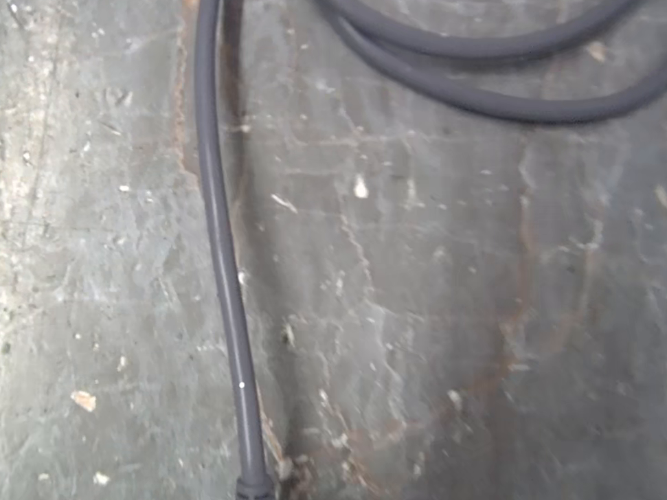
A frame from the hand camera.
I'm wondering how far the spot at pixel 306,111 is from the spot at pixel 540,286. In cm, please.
7.8cm.
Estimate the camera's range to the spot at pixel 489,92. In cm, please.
14.0cm.
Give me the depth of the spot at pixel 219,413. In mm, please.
113mm.
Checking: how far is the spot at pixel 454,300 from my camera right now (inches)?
5.2in.
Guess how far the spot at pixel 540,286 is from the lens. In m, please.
0.139m.
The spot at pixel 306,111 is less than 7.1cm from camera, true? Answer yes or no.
No.
